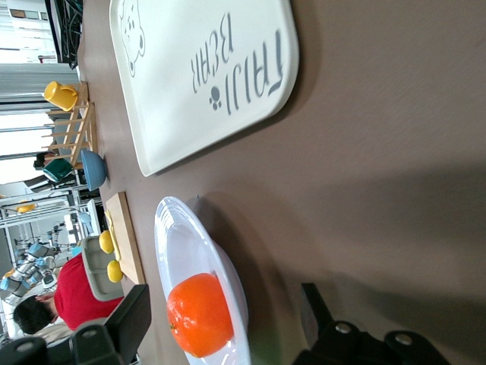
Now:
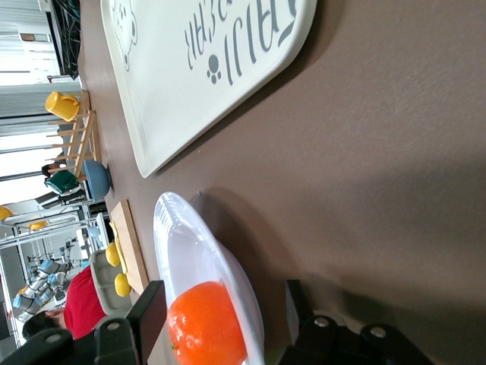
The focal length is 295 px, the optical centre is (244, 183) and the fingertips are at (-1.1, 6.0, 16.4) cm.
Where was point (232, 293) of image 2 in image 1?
[223, 283]
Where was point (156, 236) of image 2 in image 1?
[156, 231]
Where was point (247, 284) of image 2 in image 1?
[235, 275]
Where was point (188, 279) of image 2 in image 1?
[185, 269]
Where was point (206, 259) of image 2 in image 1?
[201, 254]
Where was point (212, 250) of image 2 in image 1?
[207, 248]
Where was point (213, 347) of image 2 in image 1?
[205, 327]
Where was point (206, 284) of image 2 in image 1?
[201, 275]
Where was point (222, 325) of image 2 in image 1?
[213, 310]
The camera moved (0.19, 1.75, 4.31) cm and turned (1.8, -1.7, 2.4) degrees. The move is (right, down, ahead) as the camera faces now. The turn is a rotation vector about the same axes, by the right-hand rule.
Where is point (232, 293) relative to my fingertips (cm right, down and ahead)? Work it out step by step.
In image 1: (223, 283)
Lens distortion: small
With the camera's turn undone = (223, 283) rotated by (-1.8, 1.7, -2.4) degrees = (236, 294)
Shift in x = 236 - 232 = 4 px, too small to triangulate
Estimated depth ~ 17.4 cm
Right of the camera = (x - centre x) * depth / focal length = (232 - 244) * 17.4 / 295 = -0.7 cm
Down from the camera = (y - centre y) * depth / focal length = (293 - 183) * 17.4 / 295 = 6.5 cm
Offset = (right, down, depth) - fingertips = (-0.7, 6.5, 17.4) - (-1.1, 6.0, 16.4) = (0.4, 0.5, 1.0) cm
Between the fingers? maybe
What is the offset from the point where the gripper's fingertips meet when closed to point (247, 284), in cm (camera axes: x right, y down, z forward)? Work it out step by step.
In image 1: (235, 275)
Lens distortion: small
With the camera's turn undone = (235, 275) rotated by (-1.8, 1.7, -2.4) degrees = (248, 285)
Shift in x = 248 - 247 = 1 px, too small to triangulate
Estimated depth ~ 22.3 cm
Right of the camera = (x - centre x) * depth / focal length = (247 - 244) * 22.3 / 295 = 0.2 cm
Down from the camera = (y - centre y) * depth / focal length = (284 - 183) * 22.3 / 295 = 7.6 cm
Offset = (right, down, depth) - fingertips = (0.2, 7.6, 22.3) - (-1.1, 6.0, 16.4) = (1.3, 1.6, 5.9) cm
Between the fingers? no
